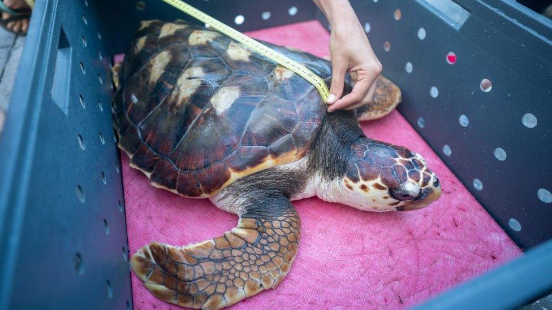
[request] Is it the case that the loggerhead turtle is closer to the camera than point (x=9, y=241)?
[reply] no
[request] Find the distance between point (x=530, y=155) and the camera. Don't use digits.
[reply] sixty-two centimetres
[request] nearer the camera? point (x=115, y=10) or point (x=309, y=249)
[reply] point (x=309, y=249)
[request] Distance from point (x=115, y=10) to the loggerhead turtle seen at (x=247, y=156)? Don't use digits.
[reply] forty-five centimetres
